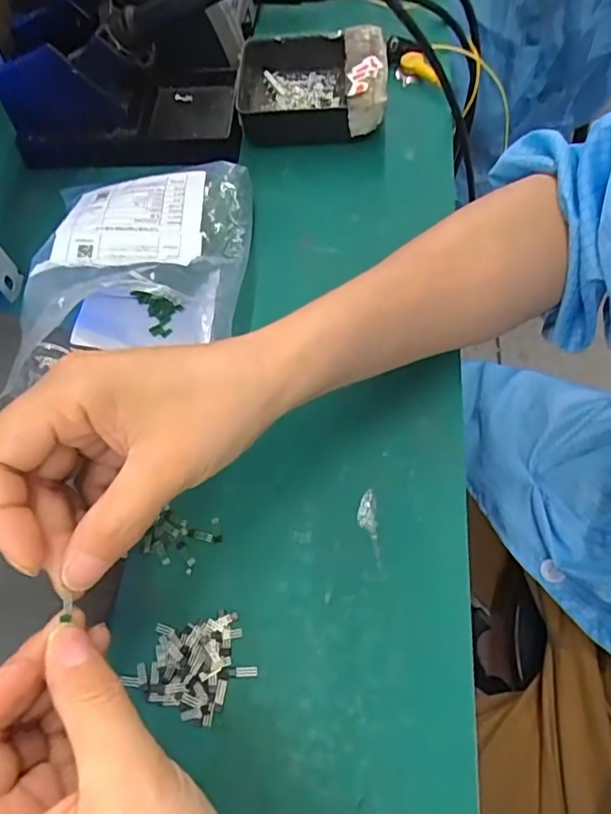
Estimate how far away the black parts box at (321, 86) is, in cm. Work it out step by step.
Edge pixels: (236, 85), (387, 85)
Actual size ~ 10.4 cm
Apparent size = 387 - 236 = 151 px
Focal length ~ 550 px
Depth = focal length * actual size / apparent size = 550 * 10.4 / 151 = 37.9 cm
